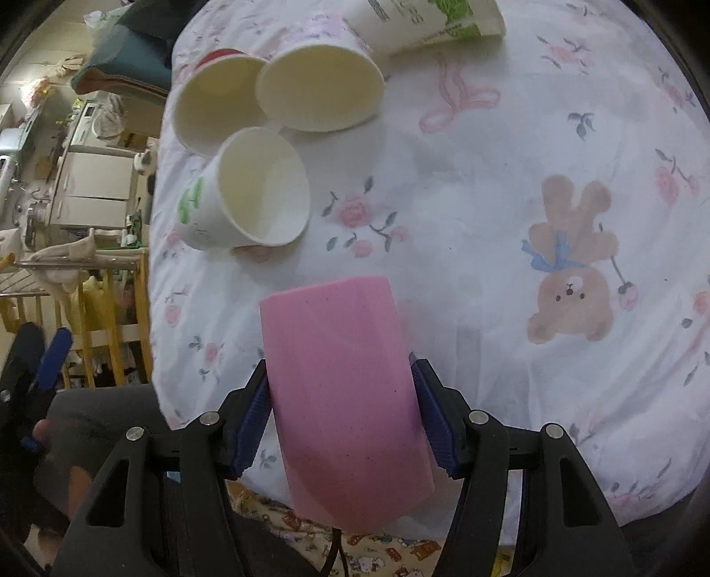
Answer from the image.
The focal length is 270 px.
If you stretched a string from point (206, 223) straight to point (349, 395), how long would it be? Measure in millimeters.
The distance is about 117 mm.

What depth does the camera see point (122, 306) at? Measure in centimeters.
Roughly 146.2 cm.

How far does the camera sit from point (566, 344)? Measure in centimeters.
Its depth is about 8.9 cm.

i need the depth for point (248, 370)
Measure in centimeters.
Around 18.8 cm.

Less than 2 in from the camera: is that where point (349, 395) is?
No

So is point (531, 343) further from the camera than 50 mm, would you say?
Yes

